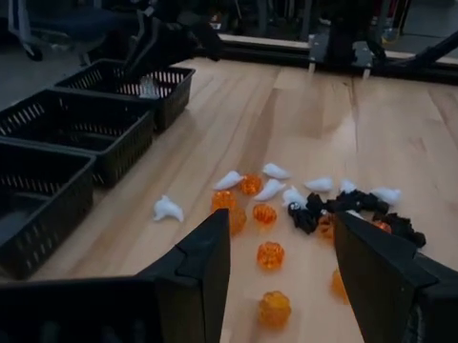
**Question:** How far into the scene is the white ghost seen at x=274, y=186, counting from the camera in m?
**Answer:** 0.314 m

**Question:** How far into the scene is the black basket seen at x=26, y=181, counting from the camera in m?
**Answer:** 0.300 m

**Question:** how much to nudge the hand left or right for the black basket seen at x=26, y=181
(Unit: m)
**Answer:** left by 0.249 m

